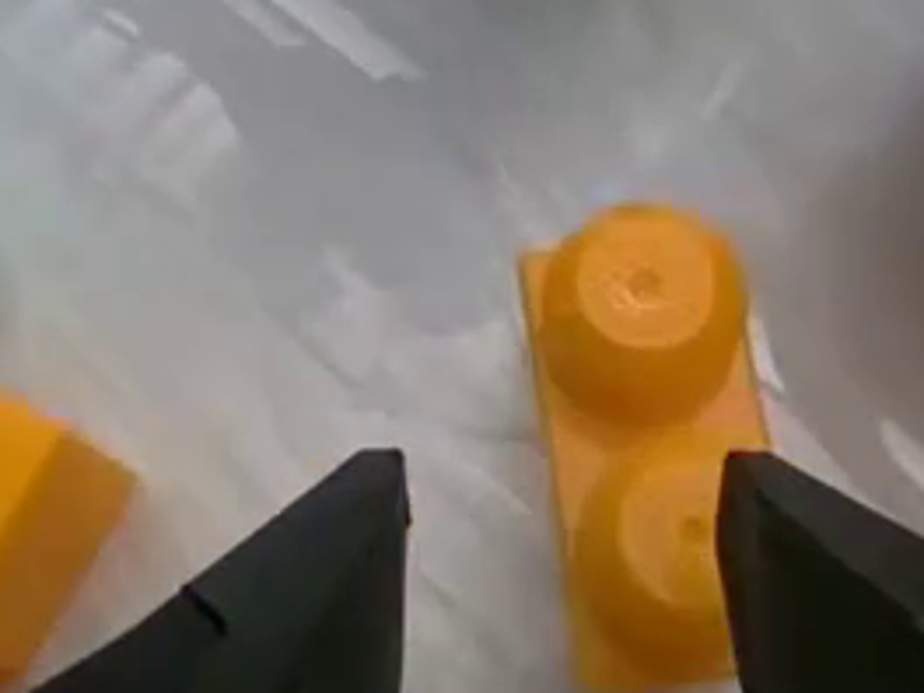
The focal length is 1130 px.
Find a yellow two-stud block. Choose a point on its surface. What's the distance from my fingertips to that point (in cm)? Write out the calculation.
Where the fingertips would meet: at (592, 501), depth: about 10.9 cm
Yellow two-stud block: at (631, 435), depth: about 15.1 cm
Forward = object depth - fingertip depth = 15.1 - 10.9 = 4.2 cm
Right of the fingertips: about 0.9 cm
Down from the fingertips: about -0.2 cm
Total distance = sqrt(forward^2 + right^2 + down^2) = sqrt(4.2^2 + 0.9^2 + (-0.2)^2) = 4.3 cm
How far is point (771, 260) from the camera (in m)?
0.206
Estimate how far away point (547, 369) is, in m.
0.159
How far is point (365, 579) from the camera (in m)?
0.079
